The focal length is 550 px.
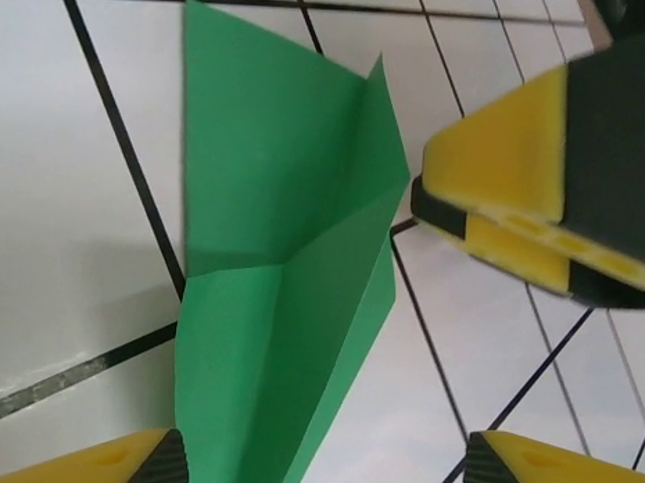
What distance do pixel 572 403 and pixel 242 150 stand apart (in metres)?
0.241

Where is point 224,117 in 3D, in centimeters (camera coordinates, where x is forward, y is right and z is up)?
(18.2, -3.3, 4.1)

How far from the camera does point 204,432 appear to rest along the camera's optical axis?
14.2 cm

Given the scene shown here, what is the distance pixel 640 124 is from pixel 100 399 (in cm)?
13.8

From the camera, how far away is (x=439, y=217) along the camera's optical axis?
7.63 inches

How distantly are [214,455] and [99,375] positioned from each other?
0.037 m

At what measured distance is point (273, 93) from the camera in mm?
201

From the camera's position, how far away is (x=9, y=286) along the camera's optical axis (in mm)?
125

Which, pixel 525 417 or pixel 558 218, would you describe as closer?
pixel 558 218

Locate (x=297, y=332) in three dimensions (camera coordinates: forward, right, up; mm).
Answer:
(157, -7, -26)

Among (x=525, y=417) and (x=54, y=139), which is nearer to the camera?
(x=54, y=139)

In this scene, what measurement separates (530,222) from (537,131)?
0.83 inches

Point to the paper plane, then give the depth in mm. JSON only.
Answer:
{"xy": [279, 281], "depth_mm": 171}

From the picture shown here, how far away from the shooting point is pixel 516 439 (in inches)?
3.31

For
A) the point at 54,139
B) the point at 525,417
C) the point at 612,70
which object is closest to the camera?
the point at 612,70

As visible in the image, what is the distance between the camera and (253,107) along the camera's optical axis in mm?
192

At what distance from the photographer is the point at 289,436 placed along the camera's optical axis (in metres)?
0.145

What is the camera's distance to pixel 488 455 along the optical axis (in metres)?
0.081
